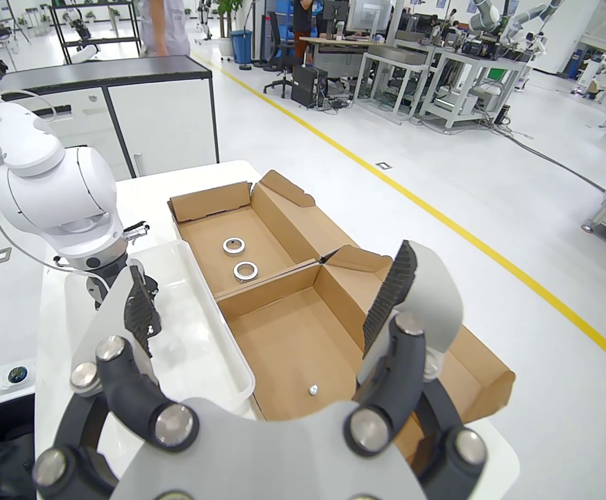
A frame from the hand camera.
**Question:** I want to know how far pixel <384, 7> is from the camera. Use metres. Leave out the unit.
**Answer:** 3.55

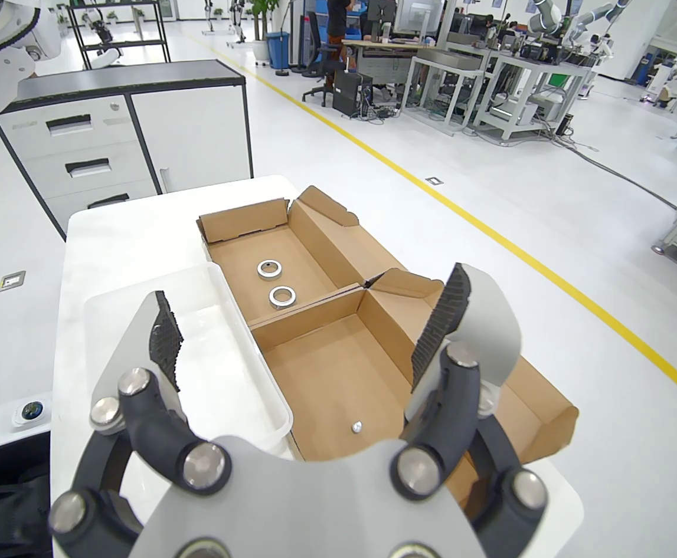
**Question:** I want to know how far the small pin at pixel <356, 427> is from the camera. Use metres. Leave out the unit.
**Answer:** 0.39

